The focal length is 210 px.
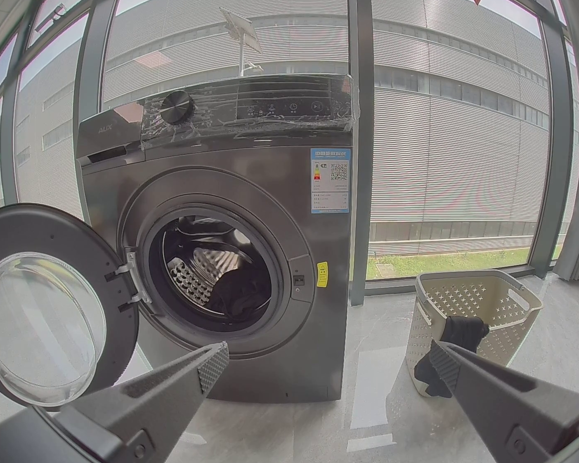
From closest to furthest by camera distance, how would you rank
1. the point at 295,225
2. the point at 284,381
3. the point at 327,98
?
the point at 327,98 → the point at 295,225 → the point at 284,381

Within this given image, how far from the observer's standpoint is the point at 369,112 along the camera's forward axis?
2.487ft

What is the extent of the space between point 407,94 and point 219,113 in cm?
90.7

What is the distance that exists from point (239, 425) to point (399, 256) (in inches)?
41.18

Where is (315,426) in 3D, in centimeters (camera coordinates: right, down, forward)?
(5.3, 56.9, 48.7)

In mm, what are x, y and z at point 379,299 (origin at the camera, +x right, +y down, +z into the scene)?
(474, 368, 1048)

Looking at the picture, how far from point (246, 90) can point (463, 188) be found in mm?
1157

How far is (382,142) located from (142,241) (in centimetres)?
95.8

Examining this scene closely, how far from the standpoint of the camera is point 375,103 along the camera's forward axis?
81.9 cm

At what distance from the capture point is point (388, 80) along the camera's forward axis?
30.54 inches

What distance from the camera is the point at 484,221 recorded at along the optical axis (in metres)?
0.96

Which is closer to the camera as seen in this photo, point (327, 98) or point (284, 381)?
point (327, 98)

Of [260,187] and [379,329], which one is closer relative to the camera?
[260,187]

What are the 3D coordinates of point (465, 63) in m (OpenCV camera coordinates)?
(0.849, -0.880, 0.689)

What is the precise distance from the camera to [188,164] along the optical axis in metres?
0.36

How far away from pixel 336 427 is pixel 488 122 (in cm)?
152.5

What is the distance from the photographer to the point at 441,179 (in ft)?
2.97

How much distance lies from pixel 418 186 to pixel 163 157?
3.402ft

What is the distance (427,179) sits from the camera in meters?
0.91

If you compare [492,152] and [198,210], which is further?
[492,152]

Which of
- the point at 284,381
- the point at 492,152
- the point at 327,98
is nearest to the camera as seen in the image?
the point at 327,98

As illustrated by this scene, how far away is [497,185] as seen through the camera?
0.88 metres

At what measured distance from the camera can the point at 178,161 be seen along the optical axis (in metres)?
0.36
